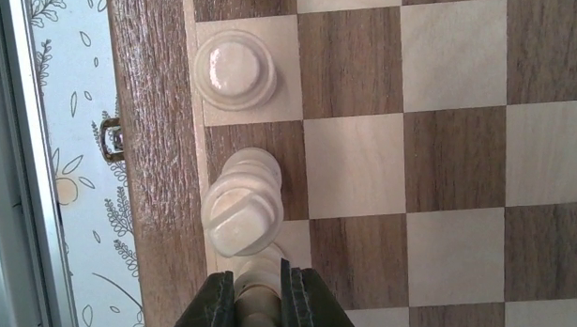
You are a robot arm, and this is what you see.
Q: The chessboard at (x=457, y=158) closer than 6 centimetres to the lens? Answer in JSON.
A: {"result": false}
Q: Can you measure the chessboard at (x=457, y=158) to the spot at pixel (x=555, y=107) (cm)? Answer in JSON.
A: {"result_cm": 3.1}
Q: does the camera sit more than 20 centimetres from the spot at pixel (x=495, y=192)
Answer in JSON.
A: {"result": false}
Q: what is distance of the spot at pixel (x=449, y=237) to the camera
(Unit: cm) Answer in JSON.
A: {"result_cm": 12.8}
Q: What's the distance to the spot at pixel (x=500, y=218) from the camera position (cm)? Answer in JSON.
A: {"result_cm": 12.8}
